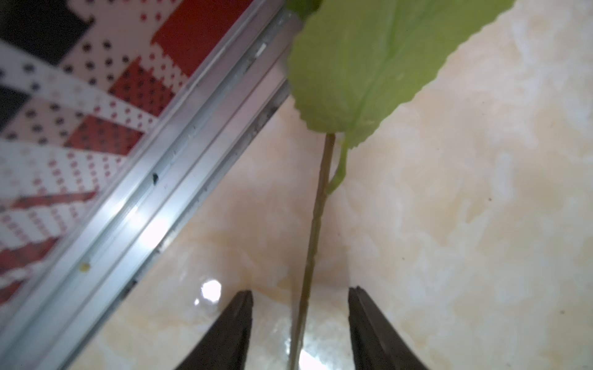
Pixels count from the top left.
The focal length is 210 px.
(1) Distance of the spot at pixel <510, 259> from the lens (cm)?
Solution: 11.6 cm
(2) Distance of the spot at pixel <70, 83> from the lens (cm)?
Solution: 7.9 cm
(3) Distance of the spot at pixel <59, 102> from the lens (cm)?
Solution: 8.0 cm
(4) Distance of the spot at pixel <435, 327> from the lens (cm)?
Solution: 11.1 cm
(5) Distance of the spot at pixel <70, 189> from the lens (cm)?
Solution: 11.4 cm
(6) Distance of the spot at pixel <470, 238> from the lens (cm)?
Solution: 11.3 cm
